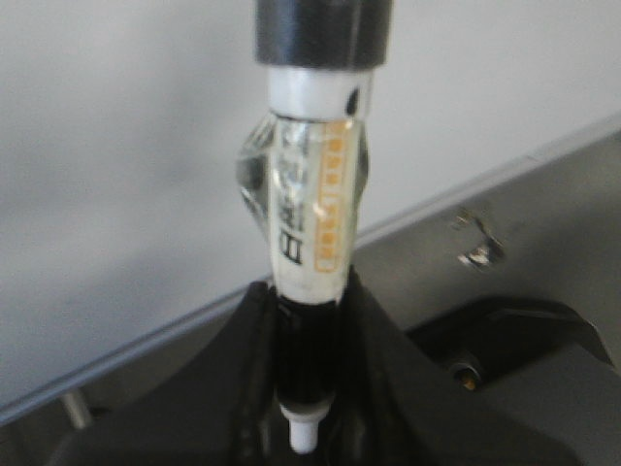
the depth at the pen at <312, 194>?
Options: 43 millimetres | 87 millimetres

87 millimetres

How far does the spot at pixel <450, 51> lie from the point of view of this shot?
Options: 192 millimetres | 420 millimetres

192 millimetres

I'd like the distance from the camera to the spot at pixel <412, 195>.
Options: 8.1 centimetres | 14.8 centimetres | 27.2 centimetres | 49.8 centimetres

27.2 centimetres

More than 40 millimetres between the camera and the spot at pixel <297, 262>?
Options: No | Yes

Yes

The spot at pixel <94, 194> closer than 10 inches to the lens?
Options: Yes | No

Yes

